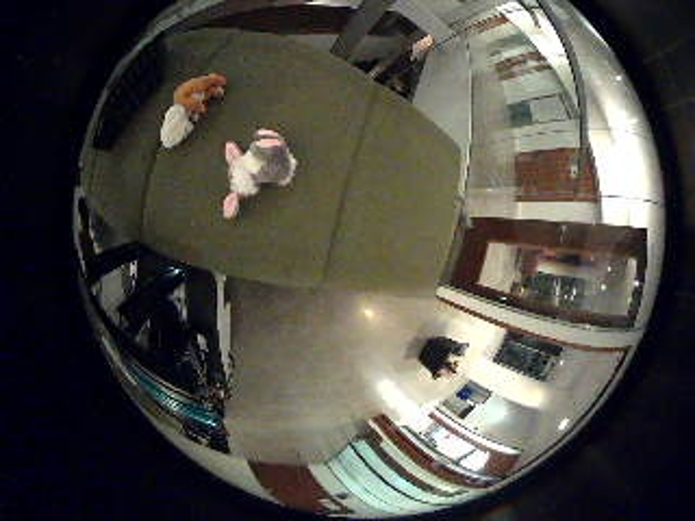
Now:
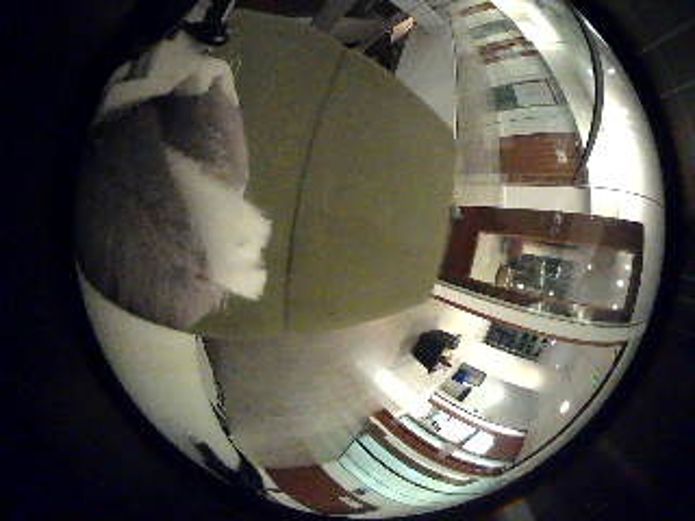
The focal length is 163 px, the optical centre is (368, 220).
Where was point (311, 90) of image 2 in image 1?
[356, 115]
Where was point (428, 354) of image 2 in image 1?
[434, 358]
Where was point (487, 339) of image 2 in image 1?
[496, 359]
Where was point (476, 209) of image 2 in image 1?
[488, 220]
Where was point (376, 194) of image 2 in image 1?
[396, 190]
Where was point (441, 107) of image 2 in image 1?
[457, 124]
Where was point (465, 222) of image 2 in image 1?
[477, 232]
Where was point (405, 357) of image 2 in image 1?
[410, 360]
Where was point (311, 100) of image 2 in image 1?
[356, 123]
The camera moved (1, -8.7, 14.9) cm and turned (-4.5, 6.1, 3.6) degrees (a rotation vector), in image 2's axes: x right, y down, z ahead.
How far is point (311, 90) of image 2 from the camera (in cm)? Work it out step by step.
Match in image 1: (356, 115)
Lens distortion: too large to triangulate
Depth ≈ 26.6 cm
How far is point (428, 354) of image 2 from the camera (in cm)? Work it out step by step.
Match in image 1: (434, 358)
Lens distortion: too large to triangulate
Depth ≈ 123.1 cm
